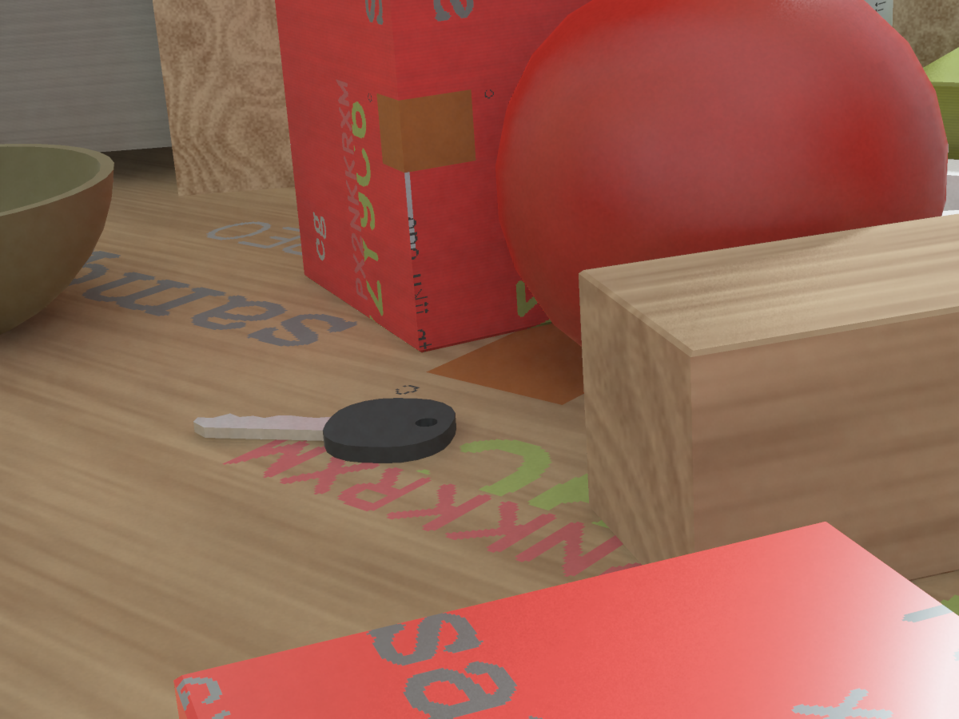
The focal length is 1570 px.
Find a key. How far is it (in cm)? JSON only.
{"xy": [353, 430], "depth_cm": 27.3}
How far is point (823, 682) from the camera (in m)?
0.144
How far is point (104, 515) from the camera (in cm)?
25.3
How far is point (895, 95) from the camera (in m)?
0.256
